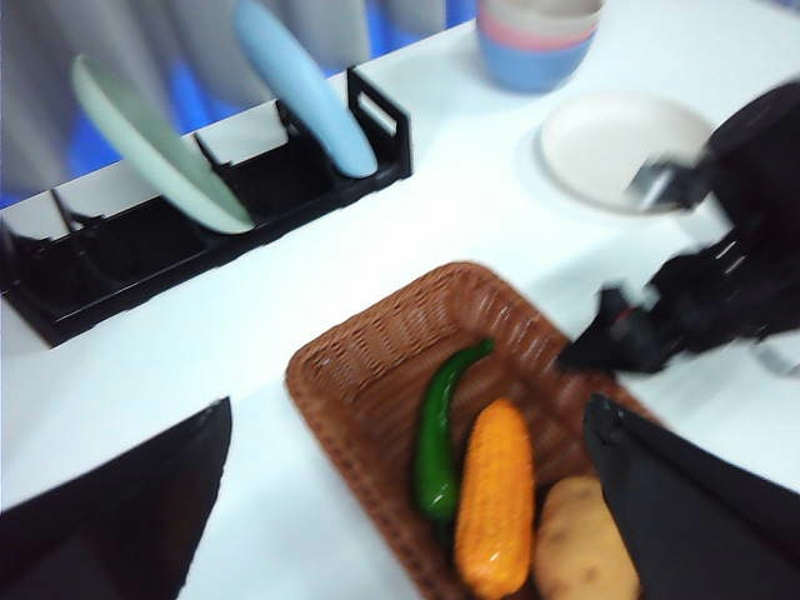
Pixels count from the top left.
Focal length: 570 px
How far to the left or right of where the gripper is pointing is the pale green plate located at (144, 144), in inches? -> Left by 8.0 inches.
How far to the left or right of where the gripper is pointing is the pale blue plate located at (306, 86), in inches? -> Left by 3.4 inches.
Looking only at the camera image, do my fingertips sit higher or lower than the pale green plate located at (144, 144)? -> Lower.
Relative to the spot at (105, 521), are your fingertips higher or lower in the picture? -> Higher.
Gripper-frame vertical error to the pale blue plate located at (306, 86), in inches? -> Up by 2.9 inches.
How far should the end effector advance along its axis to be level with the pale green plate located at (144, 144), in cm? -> 33.6 centimeters.
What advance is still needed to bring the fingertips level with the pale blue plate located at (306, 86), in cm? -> 39.4 centimeters.
